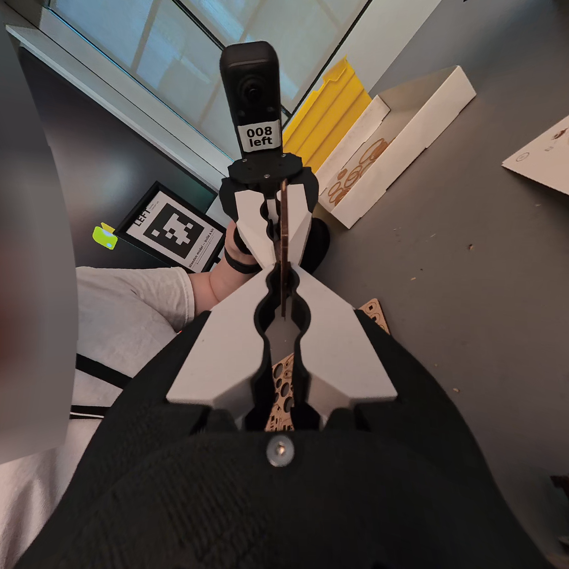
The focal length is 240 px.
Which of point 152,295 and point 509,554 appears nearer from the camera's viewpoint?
point 509,554

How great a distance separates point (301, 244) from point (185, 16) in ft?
9.924

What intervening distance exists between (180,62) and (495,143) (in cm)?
300.3

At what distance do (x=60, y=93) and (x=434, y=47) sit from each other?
1.552 meters

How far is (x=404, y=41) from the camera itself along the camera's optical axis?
6.697 feet

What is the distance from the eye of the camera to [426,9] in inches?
75.76

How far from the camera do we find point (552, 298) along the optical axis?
0.355ft

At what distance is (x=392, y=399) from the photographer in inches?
2.52

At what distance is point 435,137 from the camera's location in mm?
243

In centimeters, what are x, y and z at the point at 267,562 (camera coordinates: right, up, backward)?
(-0.3, -4.3, -3.7)

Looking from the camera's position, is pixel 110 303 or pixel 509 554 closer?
pixel 509 554

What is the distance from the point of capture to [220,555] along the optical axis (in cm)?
3.8

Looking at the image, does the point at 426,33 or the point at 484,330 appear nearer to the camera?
the point at 484,330

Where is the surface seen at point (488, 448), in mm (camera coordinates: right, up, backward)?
(85, -68, -100)

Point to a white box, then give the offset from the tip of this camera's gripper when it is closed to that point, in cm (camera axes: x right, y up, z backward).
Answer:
[400,148], offset (12.1, 12.7, -9.2)

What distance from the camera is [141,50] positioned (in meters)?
2.144

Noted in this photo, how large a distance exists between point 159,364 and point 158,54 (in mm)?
3159

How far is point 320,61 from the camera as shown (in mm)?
2185
